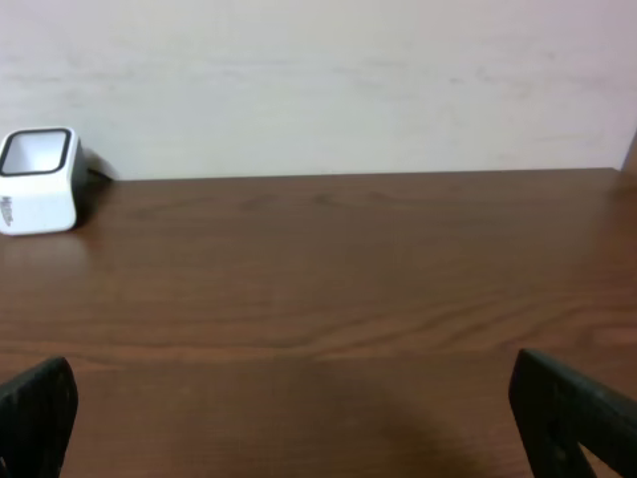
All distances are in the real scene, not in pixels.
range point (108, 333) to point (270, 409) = 15 centimetres
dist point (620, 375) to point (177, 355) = 32 centimetres
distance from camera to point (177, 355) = 31 centimetres
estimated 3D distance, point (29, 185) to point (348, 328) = 36 centimetres
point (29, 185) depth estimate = 42 centimetres
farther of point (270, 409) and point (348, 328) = point (348, 328)
